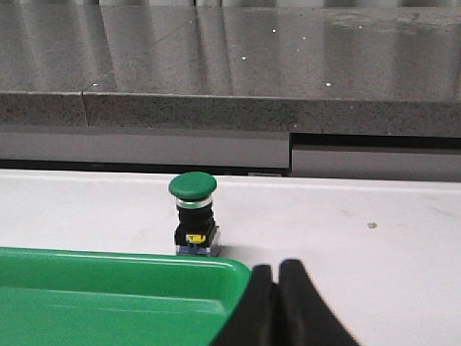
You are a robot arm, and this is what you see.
How far ahead, along the approach direction, is the green button from the gripper fingers, in centimeters? -> 25.6 centimeters.
Sideways move to line up with the green button, please. Measure in centimeters. -> Left 7.0 centimeters.
